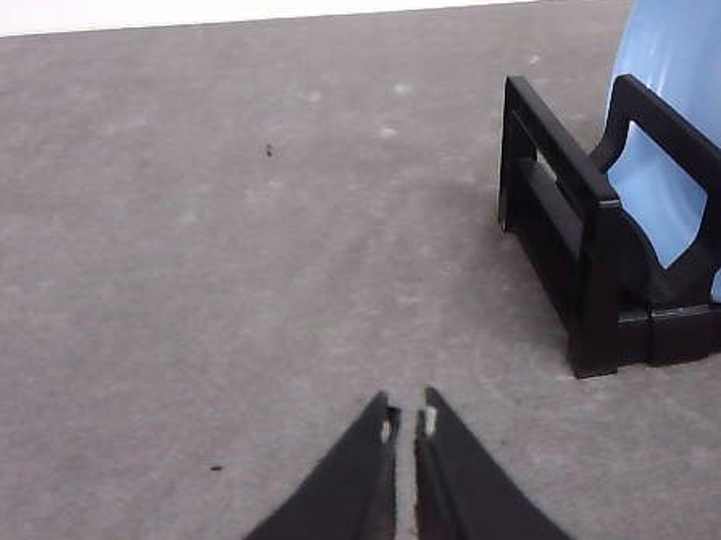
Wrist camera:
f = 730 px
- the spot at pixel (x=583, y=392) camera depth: 28 cm
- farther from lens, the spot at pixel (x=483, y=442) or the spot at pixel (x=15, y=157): the spot at pixel (x=15, y=157)
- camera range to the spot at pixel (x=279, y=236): 38 cm
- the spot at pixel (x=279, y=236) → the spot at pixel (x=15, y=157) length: 21 cm
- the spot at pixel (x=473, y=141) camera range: 46 cm
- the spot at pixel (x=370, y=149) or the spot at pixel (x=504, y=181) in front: the spot at pixel (x=504, y=181)
